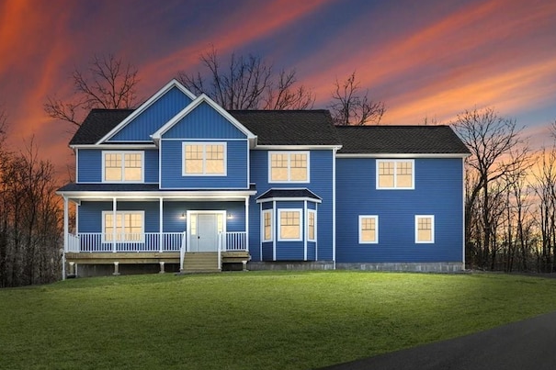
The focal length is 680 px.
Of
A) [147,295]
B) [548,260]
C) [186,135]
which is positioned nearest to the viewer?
[147,295]

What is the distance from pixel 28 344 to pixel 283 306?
6.51m

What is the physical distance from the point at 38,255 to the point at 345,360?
41084 mm

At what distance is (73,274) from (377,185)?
14.4 meters

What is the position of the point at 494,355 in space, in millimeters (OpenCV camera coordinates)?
(3820, 3011, 12026)

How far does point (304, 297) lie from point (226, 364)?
731 cm

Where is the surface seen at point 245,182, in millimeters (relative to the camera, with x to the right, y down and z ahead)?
(-1413, -121, 29911)

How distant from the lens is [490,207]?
1775 inches

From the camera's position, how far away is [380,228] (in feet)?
105

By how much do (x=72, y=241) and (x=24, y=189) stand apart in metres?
18.6

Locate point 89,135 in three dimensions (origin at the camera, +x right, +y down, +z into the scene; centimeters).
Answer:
(-868, -229, 3132)

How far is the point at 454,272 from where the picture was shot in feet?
100

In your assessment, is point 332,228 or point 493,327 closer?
point 493,327

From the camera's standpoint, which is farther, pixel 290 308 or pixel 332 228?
pixel 332 228

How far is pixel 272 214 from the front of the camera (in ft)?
98.2

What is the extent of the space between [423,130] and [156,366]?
2543 cm

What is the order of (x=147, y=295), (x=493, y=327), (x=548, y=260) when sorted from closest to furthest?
1. (x=493, y=327)
2. (x=147, y=295)
3. (x=548, y=260)

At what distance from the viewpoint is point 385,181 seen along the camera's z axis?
32171mm

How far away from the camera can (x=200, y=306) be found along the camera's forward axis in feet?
56.8

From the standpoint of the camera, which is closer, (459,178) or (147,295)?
(147,295)

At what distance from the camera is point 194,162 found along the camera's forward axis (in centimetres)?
2991

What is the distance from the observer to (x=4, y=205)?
45182mm

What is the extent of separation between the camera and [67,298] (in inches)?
763
